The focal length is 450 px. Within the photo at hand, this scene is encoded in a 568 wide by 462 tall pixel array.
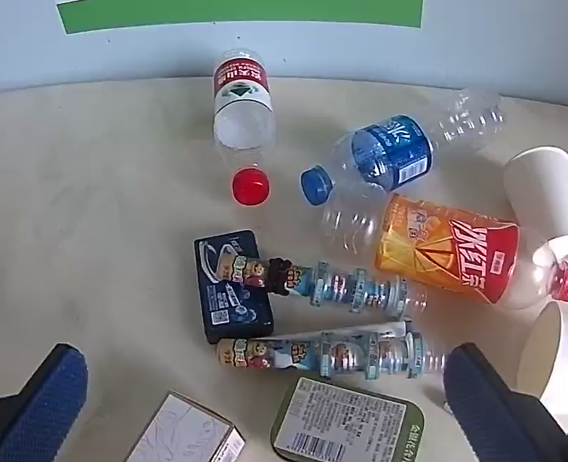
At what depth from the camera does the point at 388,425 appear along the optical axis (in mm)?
253

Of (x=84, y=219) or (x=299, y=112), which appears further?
(x=299, y=112)

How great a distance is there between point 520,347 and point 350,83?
374 mm

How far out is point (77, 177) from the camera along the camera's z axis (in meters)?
0.459

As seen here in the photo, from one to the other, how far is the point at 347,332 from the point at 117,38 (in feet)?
1.637

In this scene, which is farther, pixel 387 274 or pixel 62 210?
pixel 62 210

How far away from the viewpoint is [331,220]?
328 mm

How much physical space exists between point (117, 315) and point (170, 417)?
131 millimetres

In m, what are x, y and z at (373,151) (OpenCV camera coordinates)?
(0.076, -0.066, 0.366)

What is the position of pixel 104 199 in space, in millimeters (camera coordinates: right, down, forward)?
(-185, -33, 434)

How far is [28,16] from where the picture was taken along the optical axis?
528 mm

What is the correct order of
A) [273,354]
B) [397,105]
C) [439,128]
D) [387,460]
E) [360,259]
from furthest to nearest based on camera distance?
[397,105] → [439,128] → [360,259] → [273,354] → [387,460]

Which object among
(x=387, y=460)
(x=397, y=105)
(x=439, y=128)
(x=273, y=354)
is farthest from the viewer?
(x=397, y=105)

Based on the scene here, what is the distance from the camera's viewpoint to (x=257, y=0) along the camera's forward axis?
485 mm

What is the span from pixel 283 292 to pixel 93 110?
400mm

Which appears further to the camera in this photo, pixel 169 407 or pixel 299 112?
pixel 299 112

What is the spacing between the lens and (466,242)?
295 millimetres

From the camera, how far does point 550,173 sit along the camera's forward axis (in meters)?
0.328

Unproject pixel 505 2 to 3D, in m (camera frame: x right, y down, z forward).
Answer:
(0.259, -0.263, 0.423)

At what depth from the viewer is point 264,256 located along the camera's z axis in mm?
374

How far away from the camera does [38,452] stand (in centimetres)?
7.9

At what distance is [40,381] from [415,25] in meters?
0.522

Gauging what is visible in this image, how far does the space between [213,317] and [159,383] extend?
65mm
